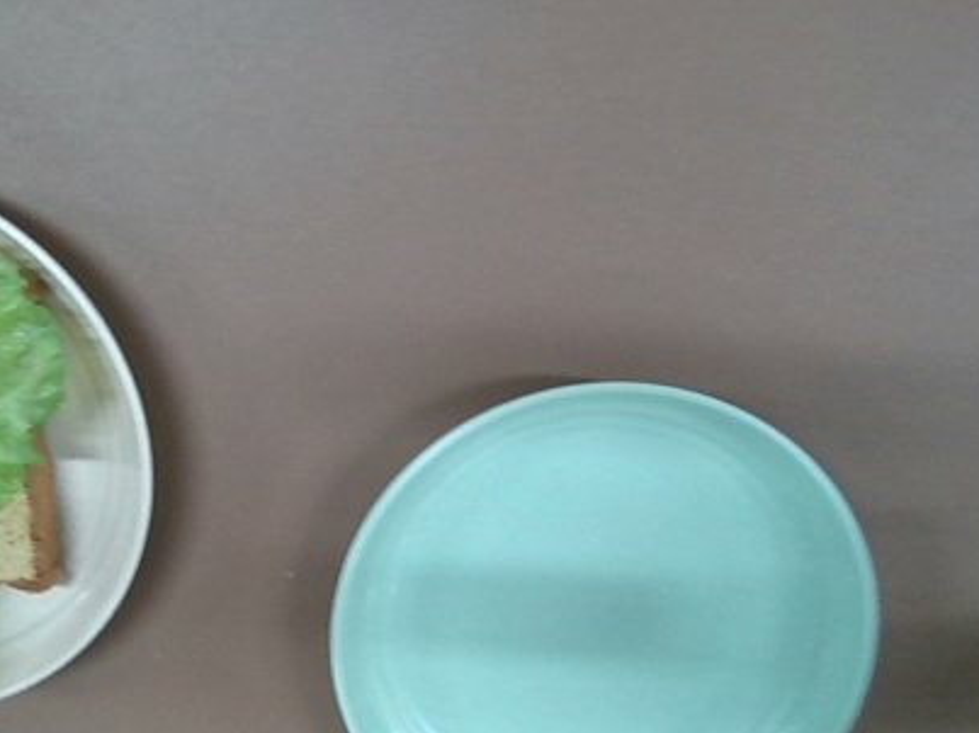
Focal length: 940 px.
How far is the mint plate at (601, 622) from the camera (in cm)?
34.1
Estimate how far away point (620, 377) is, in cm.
34.6
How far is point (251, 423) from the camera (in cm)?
34.9
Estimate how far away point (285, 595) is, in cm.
36.8
